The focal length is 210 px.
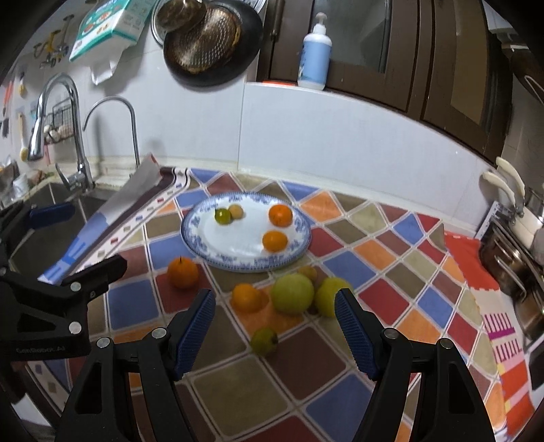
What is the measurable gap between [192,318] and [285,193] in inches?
15.13

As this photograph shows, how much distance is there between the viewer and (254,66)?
35.1 centimetres

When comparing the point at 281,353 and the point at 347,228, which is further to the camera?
the point at 347,228

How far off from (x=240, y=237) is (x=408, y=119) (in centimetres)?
42.1

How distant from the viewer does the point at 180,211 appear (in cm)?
37.9

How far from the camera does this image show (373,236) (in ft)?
1.290

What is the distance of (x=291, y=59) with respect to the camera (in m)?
0.351

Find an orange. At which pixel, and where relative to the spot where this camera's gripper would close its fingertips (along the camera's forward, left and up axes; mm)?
(245,298), offset (92, 33, -34)

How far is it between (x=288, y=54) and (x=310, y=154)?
0.253m

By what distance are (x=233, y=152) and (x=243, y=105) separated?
112 mm

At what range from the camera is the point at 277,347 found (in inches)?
7.91

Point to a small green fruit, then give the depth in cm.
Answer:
[264, 341], 18.4 cm

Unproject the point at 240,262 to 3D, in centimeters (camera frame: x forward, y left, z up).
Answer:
(28.2, 4.7, -3.9)

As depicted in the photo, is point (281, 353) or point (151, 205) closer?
point (281, 353)

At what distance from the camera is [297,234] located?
0.351 meters

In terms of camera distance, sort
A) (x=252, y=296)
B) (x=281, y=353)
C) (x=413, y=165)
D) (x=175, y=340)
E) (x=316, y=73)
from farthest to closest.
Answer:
(x=413, y=165), (x=316, y=73), (x=252, y=296), (x=281, y=353), (x=175, y=340)

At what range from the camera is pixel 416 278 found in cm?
30.8

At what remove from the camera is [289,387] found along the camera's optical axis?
16.6cm

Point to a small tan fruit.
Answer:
[308, 272]

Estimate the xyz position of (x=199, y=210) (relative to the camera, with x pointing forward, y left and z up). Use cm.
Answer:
(37.0, 14.1, 4.3)
